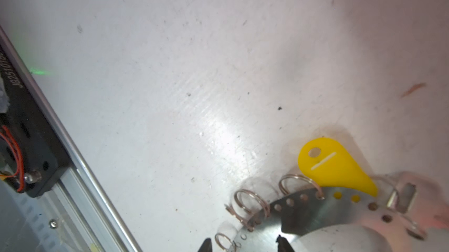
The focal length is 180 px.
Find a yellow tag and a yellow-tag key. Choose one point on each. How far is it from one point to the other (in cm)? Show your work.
Yellow tag: pixel (335, 168), depth ≈ 8.8 cm
Yellow-tag key: pixel (436, 208), depth ≈ 8.7 cm
Difference in the image plane ≈ 5.2 cm
Depth difference = 8.8 - 8.7 = 0.1 cm
Straight-line distance = √(difference in the image plane² + depth difference²) = √(5.2² + 0.1²) = 5.2 cm
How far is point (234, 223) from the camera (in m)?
0.123
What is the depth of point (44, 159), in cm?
15.9
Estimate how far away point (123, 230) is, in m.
0.159
